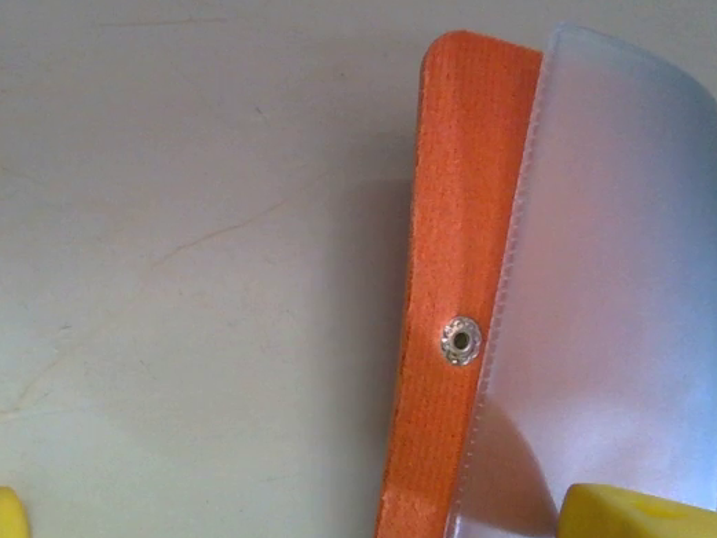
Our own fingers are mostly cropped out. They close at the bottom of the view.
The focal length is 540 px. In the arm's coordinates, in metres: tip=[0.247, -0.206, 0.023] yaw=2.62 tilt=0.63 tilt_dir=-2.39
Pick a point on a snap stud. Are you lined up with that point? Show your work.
Snap stud: pixel (463, 343)
Where the gripper would land if lowered vertically: (279, 502)
Error right in the picture ≈ 0.026 m
Error up in the picture ≈ 0.029 m
Picture right, in the arm's axes = (cos(yaw), sin(yaw)) = (cos(2.62), sin(2.62)) = (-0.867, 0.498)
Picture up, in the arm's axes = (-sin(yaw), cos(yaw)) = (-0.498, -0.867)
Move = error right × picture right + error up × picture up = 0.026 × (-0.867, 0.498) + 0.029 × (-0.498, -0.867) = (-0.037, -0.012) m
Goal = tip + move = (0.247, -0.206) + (-0.037, -0.012) = (0.210, -0.218) m
Length of the move = √((-0.037)² + (-0.012)²) = 0.039 m
Lined up (within 0.02 m)? 0.039 ≥ 0.02, so no
